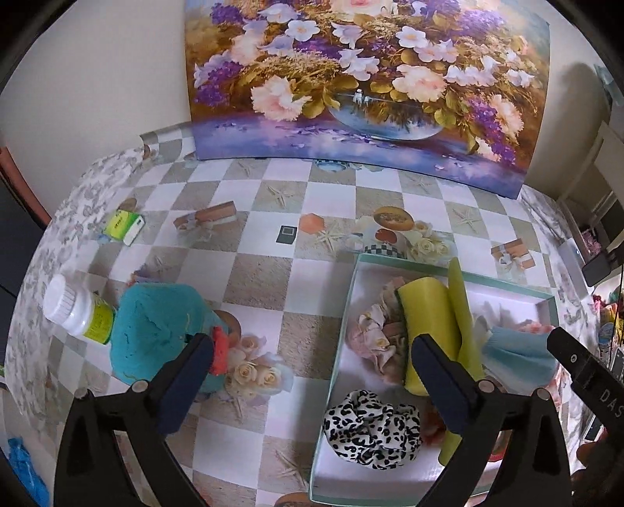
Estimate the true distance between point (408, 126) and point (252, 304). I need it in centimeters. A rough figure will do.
32

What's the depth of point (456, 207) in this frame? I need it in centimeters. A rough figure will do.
29

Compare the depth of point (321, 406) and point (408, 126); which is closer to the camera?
point (321, 406)

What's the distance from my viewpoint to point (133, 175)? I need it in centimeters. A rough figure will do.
36

